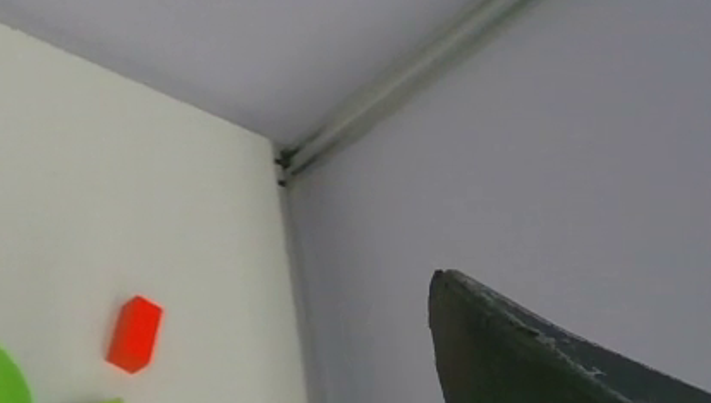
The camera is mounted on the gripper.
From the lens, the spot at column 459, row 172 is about 707 millimetres away.
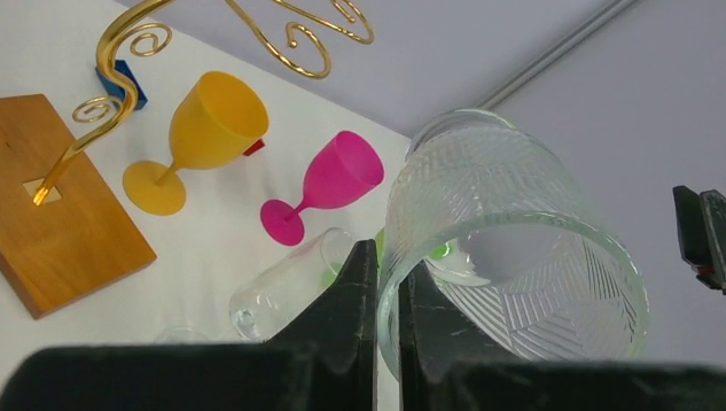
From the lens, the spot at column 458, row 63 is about 1003 millimetres away.
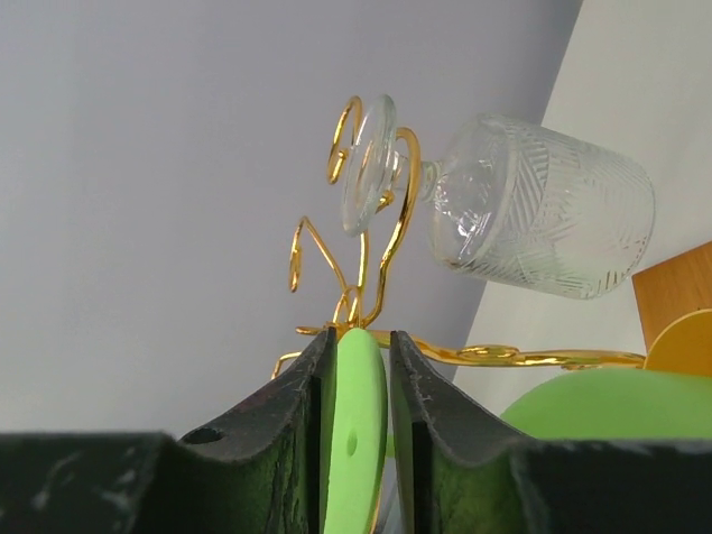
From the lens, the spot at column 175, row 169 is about 638 millimetres away.
